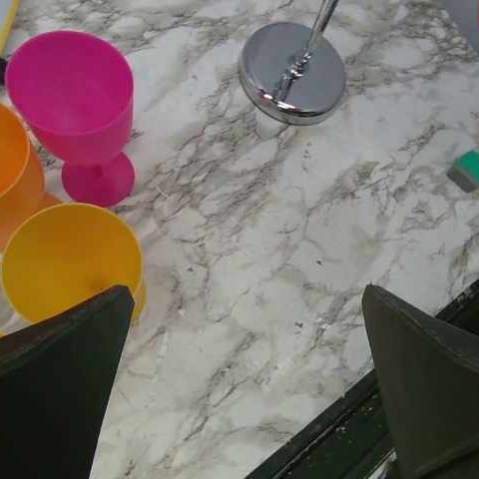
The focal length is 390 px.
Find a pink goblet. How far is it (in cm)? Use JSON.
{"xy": [67, 79], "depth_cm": 30.8}
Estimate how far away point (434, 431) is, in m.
0.09
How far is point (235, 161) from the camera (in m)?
0.48
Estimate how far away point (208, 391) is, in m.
0.41
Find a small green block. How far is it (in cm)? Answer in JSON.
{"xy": [468, 172], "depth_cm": 54.6}
